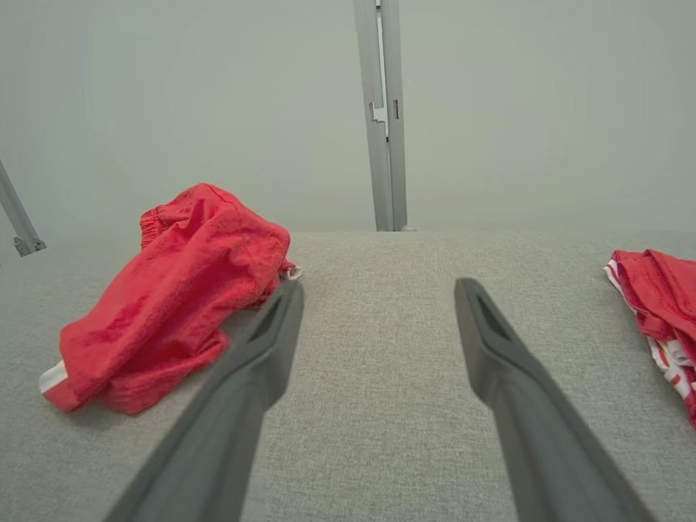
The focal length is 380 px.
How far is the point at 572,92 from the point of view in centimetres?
65.2

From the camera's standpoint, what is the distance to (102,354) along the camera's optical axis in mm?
267

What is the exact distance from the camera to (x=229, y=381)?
0.254ft

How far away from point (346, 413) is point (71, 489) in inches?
6.98

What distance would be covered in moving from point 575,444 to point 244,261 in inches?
10.88

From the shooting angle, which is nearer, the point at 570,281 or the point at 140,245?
the point at 570,281

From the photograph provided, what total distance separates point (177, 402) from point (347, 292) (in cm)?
17.1

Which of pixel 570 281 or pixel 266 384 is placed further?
pixel 570 281

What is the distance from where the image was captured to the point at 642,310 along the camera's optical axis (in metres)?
0.27

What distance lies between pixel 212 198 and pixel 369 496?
0.25m

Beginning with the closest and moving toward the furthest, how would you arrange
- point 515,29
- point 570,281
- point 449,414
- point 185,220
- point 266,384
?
1. point 266,384
2. point 449,414
3. point 185,220
4. point 570,281
5. point 515,29

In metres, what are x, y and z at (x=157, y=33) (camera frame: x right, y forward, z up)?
(-0.382, 0.769, 0.457)

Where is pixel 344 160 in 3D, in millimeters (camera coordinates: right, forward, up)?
(-6, 798, 209)

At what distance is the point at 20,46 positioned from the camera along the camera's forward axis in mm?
854

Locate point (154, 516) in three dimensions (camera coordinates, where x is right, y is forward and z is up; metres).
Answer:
(-0.027, 0.054, -0.036)

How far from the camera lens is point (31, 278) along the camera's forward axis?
51.6cm

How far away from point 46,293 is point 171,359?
290 millimetres

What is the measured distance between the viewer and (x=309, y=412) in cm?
25.8

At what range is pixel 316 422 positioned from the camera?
0.826 ft

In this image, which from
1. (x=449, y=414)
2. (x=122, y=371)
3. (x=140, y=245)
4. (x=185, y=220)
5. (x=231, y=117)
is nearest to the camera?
(x=449, y=414)

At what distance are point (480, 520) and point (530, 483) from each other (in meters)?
0.17

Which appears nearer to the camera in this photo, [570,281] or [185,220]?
[185,220]

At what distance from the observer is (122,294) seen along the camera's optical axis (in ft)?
0.98
